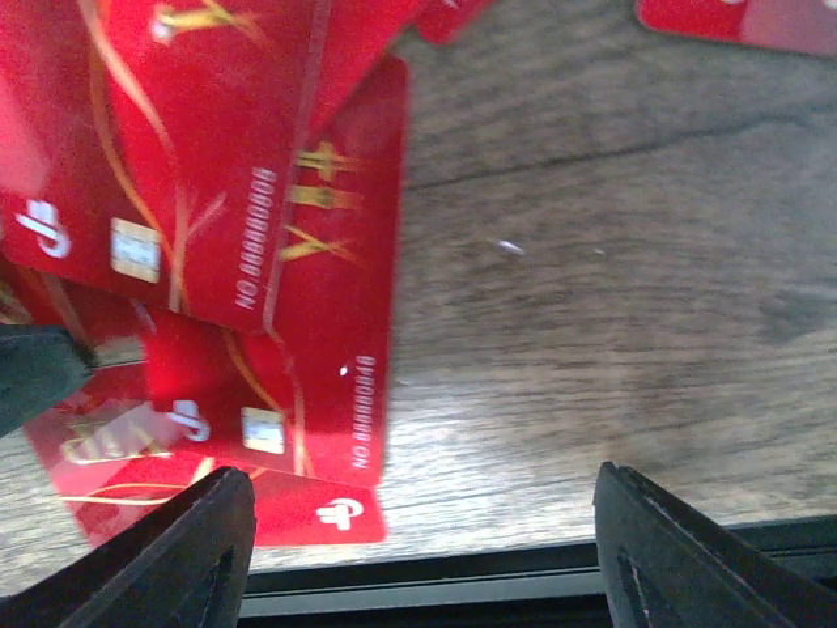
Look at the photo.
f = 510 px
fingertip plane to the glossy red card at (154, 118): 0.020 metres
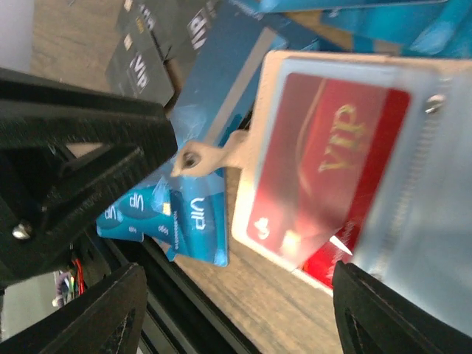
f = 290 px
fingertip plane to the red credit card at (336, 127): 0.046 metres
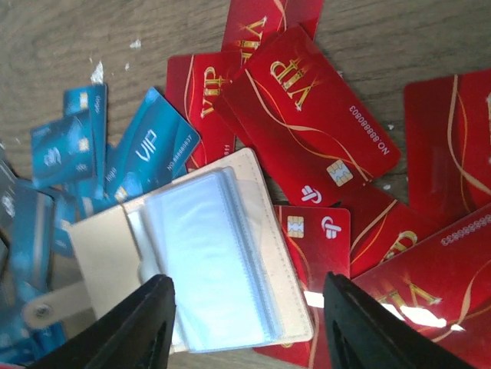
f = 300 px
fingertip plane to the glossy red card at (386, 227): 0.045 metres
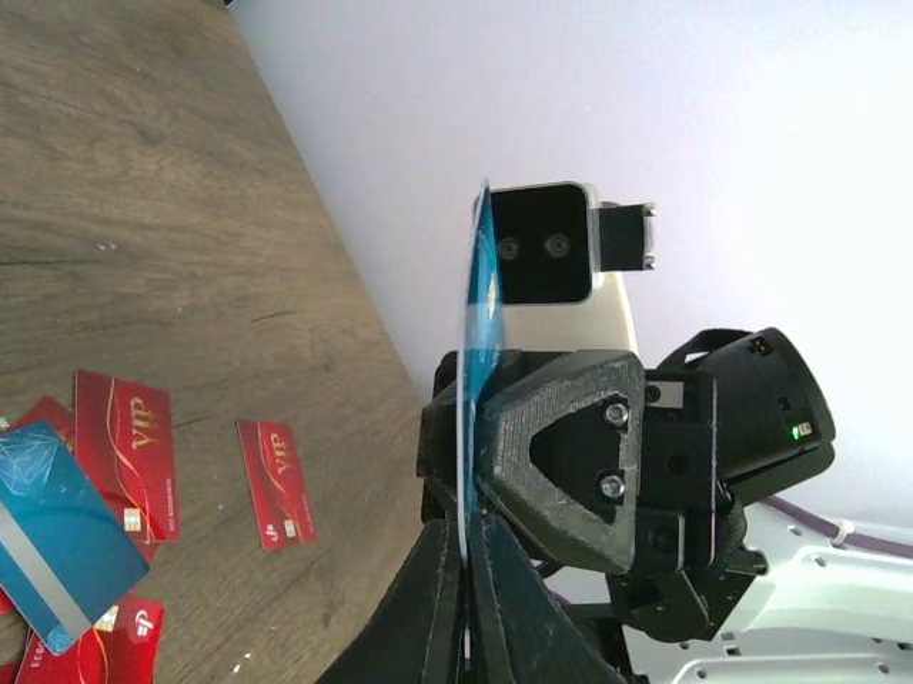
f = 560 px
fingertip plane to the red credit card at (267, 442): 0.247 metres
